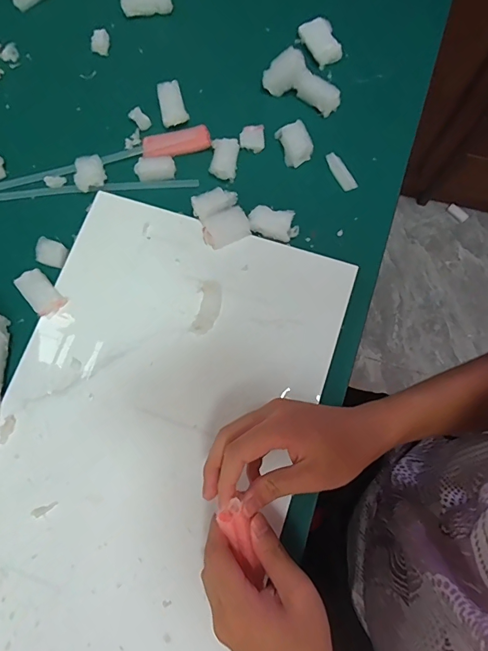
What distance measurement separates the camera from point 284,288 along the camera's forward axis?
42.7 cm

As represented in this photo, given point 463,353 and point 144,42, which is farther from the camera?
point 463,353

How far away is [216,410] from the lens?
398 mm

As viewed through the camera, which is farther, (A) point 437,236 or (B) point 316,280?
(A) point 437,236

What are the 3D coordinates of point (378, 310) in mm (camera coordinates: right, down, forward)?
(386, -43, 1166)

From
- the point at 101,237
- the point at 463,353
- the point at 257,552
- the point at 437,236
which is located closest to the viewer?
the point at 257,552

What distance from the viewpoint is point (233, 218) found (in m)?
0.433

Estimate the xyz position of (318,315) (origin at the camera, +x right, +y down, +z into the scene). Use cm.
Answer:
(7.7, -1.0, 42.3)

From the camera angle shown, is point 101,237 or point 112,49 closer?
point 101,237

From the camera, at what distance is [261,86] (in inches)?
19.02

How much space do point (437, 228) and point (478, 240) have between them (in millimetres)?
123

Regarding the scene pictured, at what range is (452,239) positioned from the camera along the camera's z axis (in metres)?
1.210

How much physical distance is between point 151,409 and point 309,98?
1.283 ft

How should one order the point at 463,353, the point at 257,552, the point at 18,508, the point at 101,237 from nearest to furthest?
the point at 257,552 < the point at 18,508 < the point at 101,237 < the point at 463,353

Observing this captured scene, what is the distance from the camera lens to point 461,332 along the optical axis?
3.721 feet

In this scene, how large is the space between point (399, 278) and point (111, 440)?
3.332 feet

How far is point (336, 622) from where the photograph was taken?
0.487 m

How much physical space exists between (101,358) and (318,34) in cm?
44.9

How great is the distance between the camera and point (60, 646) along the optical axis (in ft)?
1.159

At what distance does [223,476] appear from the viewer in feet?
0.972

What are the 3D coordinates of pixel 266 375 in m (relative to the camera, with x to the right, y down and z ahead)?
(0.023, 0.051, 0.415)

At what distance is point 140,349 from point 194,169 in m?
0.211

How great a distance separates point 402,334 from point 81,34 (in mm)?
989
